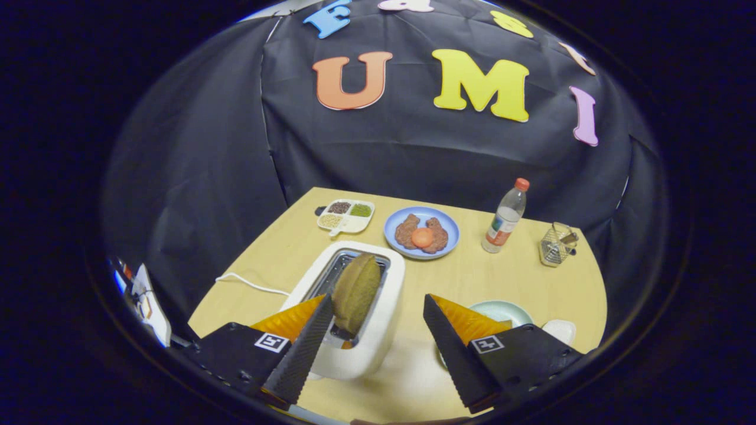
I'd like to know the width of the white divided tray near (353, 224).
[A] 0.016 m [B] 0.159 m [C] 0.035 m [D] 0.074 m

[B] 0.159 m

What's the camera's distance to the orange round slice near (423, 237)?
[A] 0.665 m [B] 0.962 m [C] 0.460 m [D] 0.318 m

[C] 0.460 m

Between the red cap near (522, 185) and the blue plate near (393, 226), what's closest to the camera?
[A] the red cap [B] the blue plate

[A] the red cap

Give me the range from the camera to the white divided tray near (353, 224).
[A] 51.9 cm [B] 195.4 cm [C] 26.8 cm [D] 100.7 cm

[A] 51.9 cm

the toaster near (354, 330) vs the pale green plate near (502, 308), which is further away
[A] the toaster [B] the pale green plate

[B] the pale green plate

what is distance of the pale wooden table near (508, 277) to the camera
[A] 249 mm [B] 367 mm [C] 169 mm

[B] 367 mm

